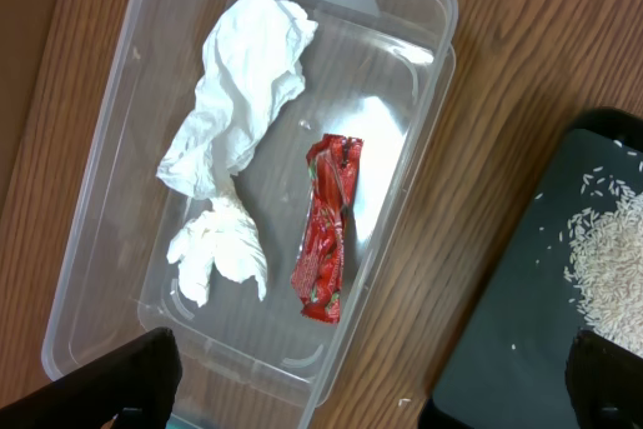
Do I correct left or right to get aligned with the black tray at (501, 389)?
right

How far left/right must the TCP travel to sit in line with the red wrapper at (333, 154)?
left by 2.9cm

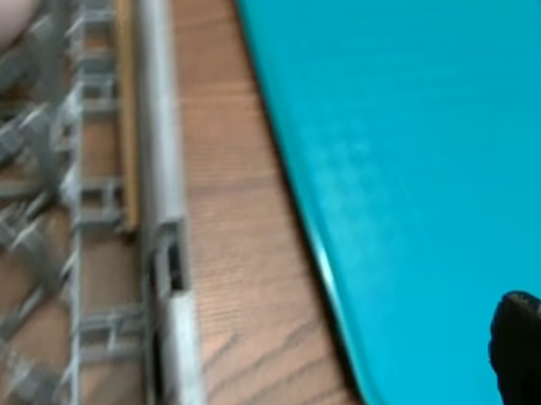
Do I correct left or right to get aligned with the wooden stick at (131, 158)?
left

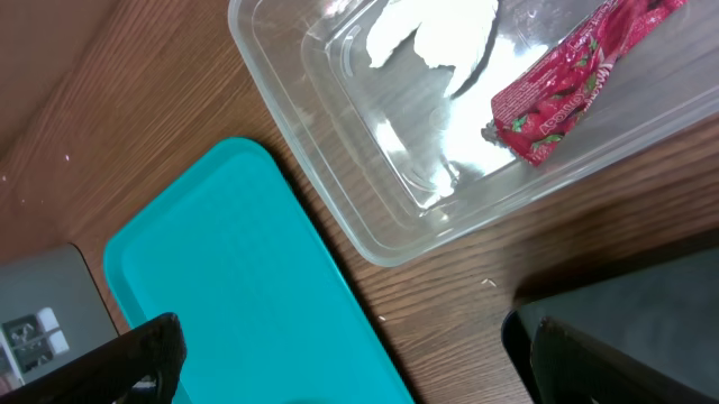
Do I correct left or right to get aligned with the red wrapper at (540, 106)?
right

